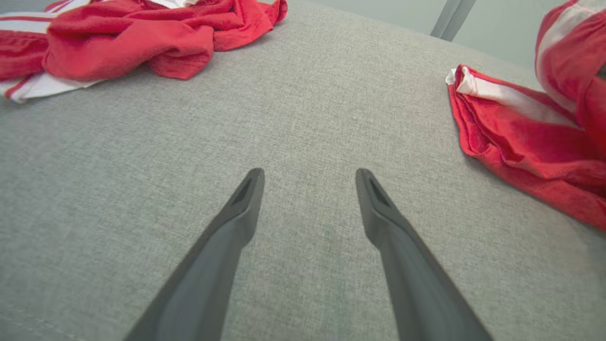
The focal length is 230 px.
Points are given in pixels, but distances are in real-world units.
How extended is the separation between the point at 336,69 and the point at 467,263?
188 mm

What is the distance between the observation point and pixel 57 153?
0.140 m

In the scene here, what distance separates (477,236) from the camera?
14.2 centimetres

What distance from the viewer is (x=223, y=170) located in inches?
5.79

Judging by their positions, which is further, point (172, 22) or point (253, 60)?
point (253, 60)

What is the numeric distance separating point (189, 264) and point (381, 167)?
13.5 centimetres

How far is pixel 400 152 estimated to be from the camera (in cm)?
17.2

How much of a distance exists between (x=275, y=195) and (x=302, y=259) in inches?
1.60

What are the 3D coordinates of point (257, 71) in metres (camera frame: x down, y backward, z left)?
(-0.083, -0.208, 0.041)

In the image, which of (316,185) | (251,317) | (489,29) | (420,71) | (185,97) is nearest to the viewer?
(251,317)

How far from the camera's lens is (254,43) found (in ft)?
0.782

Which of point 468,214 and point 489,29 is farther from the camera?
point 489,29

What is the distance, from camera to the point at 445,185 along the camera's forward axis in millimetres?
160

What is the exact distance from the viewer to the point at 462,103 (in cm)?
20.9

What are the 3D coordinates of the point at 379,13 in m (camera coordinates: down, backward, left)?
(-0.414, -0.628, -0.215)

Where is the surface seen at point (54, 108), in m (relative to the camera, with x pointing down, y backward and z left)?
(-0.040, -0.159, 0.182)

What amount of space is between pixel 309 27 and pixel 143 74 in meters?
0.193

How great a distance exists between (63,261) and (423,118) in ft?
0.852

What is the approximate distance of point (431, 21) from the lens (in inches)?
24.08

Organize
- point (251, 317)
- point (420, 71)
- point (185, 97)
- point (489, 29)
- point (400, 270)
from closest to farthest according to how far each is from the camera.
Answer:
point (400, 270)
point (251, 317)
point (185, 97)
point (420, 71)
point (489, 29)

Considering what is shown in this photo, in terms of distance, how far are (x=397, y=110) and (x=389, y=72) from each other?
0.061m

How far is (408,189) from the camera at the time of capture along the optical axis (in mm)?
155

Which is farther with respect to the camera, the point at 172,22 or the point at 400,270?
the point at 172,22
